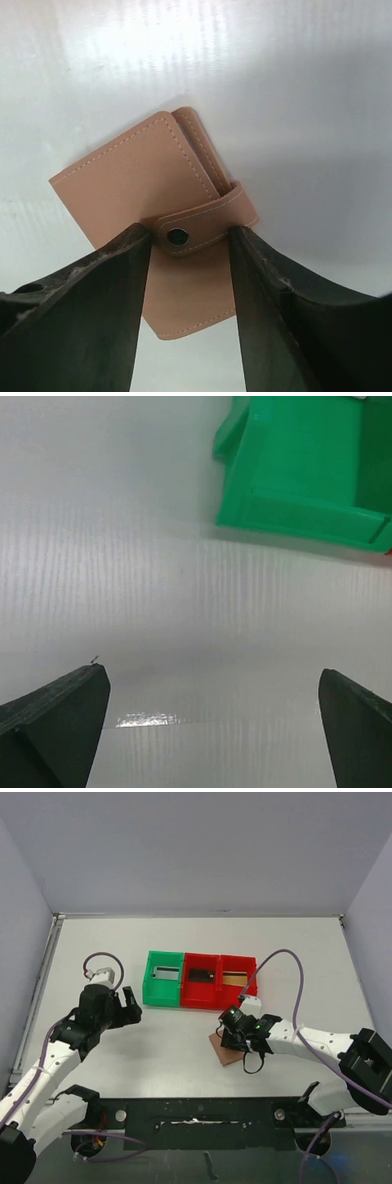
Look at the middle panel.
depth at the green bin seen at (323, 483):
28 centimetres
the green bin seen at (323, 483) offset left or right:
7 centimetres to the right
